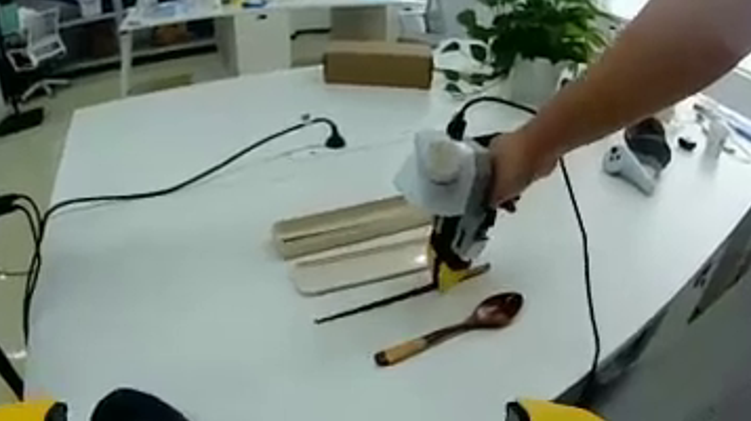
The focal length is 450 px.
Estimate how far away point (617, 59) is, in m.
0.275
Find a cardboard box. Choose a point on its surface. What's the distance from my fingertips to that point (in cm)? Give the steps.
Where the fingertips would meet: at (304, 377), depth ≈ 12.4 cm
Cardboard box: at (352, 62), depth ≈ 112.0 cm
Forward = object depth − fingertip depth = 112.0 − 12.4 = 99.6 cm
Right of the fingertips ≈ 10.4 cm
Down from the fingertips ≈ -42.5 cm
Straight-line distance = √(forward² + right² + down²) = √(99.6² + 10.4² + (-42.5)²) = 108.8 cm
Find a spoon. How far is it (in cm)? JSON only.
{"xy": [497, 312], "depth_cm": 44.2}
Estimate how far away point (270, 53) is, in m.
3.011
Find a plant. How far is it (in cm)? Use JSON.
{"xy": [543, 19], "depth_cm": 96.7}
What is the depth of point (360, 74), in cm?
112.9
